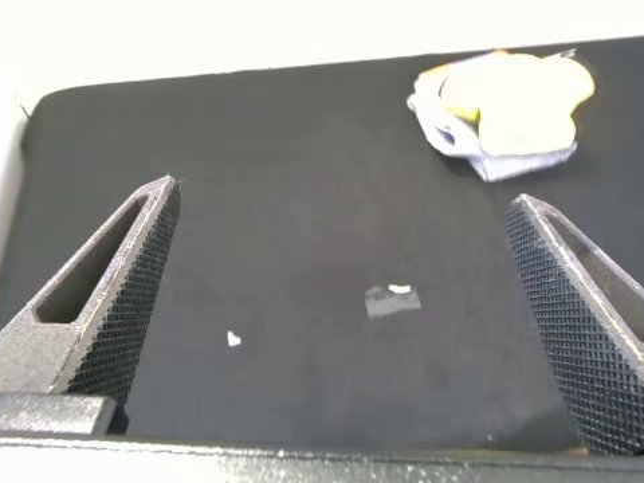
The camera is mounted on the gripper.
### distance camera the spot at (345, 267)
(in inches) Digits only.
19.9

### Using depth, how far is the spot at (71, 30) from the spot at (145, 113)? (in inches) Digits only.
5.7

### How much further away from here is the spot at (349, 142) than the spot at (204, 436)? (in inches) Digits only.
9.1

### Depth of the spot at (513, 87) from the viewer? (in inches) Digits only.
20.9

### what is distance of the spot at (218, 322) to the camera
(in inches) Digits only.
18.1

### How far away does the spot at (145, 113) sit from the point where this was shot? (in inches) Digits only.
25.6

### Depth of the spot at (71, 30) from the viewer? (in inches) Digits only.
23.4

